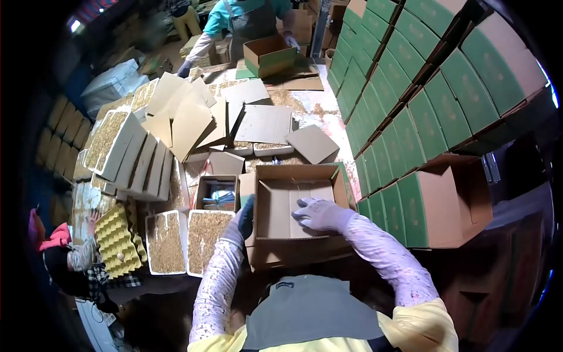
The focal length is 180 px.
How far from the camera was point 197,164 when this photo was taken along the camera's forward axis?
79.5cm

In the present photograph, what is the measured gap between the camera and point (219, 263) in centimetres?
38.1

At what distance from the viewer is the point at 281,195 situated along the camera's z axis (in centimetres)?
56.3

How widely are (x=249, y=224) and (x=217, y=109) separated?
1.857ft

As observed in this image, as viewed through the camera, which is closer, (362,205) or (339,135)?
(362,205)

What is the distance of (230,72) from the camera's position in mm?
1016

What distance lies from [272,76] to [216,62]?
1316mm

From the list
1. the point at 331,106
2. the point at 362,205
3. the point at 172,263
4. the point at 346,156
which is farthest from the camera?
the point at 331,106

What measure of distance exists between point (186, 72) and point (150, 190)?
71.9 cm

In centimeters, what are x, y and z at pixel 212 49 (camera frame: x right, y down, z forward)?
(-93.3, -148.0, 149.6)

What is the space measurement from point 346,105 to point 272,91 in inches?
17.46

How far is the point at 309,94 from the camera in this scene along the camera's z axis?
3.314 feet

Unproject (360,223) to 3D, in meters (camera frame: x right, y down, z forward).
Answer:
(0.145, 0.098, 0.371)

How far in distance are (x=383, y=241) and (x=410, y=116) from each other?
0.374 meters

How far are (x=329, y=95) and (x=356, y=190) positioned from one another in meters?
0.620

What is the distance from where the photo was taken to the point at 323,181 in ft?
1.958

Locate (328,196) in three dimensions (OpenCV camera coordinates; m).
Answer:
(0.110, 0.057, 0.573)

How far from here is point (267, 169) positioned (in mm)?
519

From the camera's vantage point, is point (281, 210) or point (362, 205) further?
point (362, 205)

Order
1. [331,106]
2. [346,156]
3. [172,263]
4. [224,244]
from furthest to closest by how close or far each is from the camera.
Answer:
[331,106]
[346,156]
[172,263]
[224,244]

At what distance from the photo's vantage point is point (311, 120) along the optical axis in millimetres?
937

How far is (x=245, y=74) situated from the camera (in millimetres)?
961

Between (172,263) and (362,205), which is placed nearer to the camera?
(172,263)
